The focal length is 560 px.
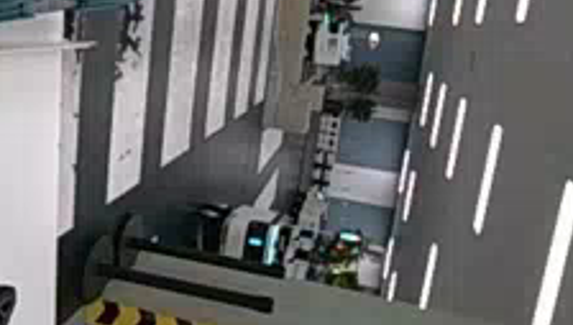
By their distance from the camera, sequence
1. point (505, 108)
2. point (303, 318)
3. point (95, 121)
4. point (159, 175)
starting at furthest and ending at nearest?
point (505, 108) > point (159, 175) > point (303, 318) > point (95, 121)

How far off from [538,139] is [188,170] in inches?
121.02

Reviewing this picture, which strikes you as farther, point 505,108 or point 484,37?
point 484,37

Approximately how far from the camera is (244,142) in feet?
19.480

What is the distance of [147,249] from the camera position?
9.878 feet

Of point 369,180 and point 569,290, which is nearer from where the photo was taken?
point 569,290

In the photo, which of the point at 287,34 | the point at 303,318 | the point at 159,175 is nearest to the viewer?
the point at 303,318

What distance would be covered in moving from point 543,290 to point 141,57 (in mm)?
3391

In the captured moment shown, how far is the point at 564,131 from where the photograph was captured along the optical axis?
14.723ft

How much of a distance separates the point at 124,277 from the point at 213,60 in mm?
2046

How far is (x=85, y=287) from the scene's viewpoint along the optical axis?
8.382 ft

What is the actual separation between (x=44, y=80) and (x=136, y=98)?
2240 millimetres

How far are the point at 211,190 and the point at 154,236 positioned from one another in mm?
1355

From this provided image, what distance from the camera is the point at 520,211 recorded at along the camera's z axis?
208.03 inches

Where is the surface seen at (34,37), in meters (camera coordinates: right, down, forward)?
(-0.287, -0.142, 0.595)

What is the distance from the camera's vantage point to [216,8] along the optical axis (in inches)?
155.24

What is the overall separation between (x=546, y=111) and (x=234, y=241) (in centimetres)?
287.8

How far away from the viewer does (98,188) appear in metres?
2.561

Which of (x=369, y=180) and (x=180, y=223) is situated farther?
(x=369, y=180)

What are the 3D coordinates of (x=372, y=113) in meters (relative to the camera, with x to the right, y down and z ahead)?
(1.870, -1.108, 12.649)

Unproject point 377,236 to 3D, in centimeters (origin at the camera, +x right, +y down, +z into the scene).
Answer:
(197.5, 163.7, 1285.3)

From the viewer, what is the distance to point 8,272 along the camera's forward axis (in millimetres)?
650

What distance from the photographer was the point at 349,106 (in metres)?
12.625
